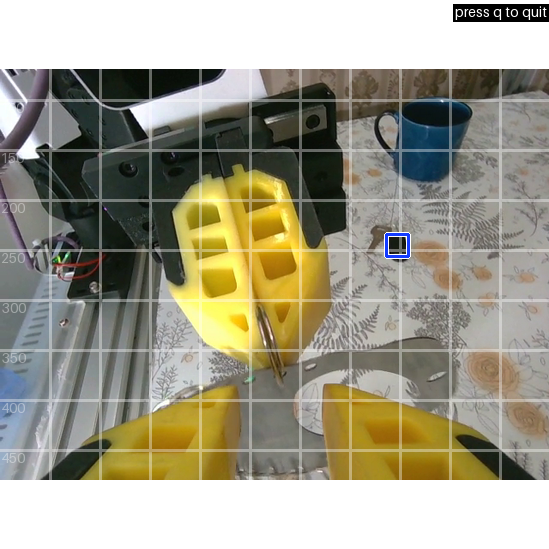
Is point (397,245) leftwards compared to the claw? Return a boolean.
False
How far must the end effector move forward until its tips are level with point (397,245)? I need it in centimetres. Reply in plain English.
Around 30.6 centimetres forward.
